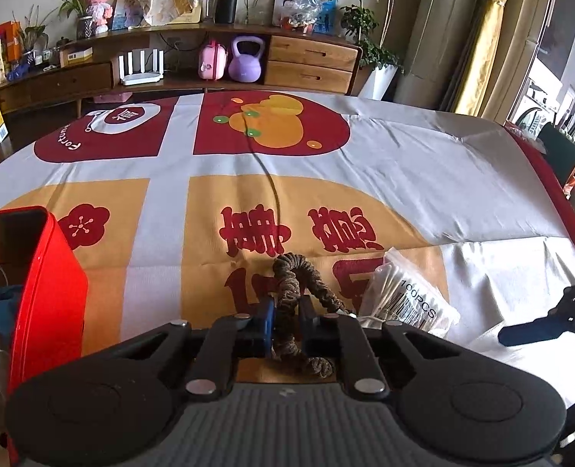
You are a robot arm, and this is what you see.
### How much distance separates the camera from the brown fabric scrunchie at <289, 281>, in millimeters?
About 160 mm.

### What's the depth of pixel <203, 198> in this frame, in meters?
Close to 0.240 m.

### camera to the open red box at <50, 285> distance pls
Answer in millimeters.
The open red box at <50, 285> sits about 110 mm away.

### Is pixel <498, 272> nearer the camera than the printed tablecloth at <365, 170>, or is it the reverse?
I'd say pixel <498, 272>.

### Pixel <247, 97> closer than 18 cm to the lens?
no

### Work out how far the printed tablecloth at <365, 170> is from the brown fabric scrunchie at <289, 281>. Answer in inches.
That's roughly 8.2 in.

